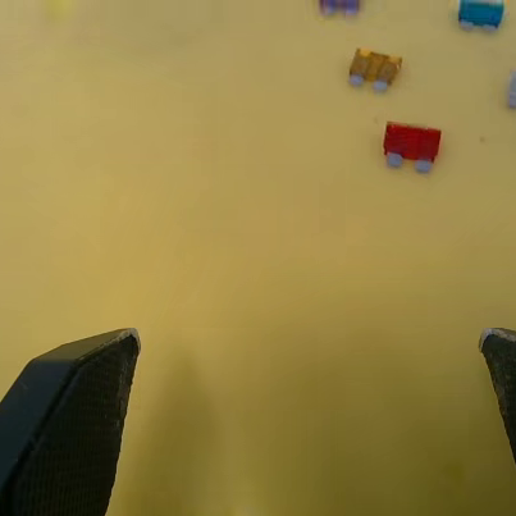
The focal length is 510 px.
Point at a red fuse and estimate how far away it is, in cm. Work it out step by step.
Position in the image: (407, 141)
Endpoints: (384, 143), (437, 152)
Apparent size = √((437 - 384)² + (152 - 143)²) = 54 px
True size ≈ 1.7 cm
Distance = focal length · true size / apparent size = 510 · 1.7 / 54 = 16.1 cm
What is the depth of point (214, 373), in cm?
12.0
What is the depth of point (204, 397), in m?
0.117
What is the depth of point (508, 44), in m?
0.204
